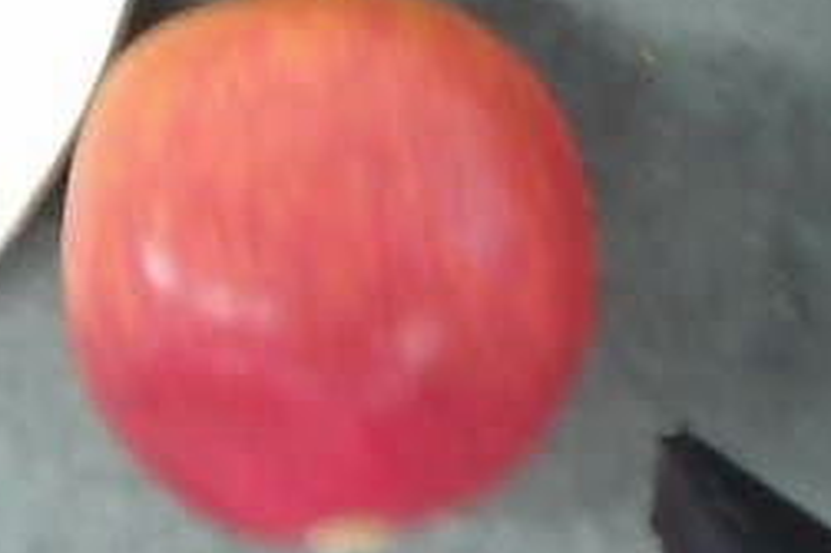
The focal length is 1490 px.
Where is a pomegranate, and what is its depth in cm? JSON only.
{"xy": [326, 253], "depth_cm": 18.5}
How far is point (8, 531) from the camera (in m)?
0.262
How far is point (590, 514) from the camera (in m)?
0.238
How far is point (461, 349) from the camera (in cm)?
18.8
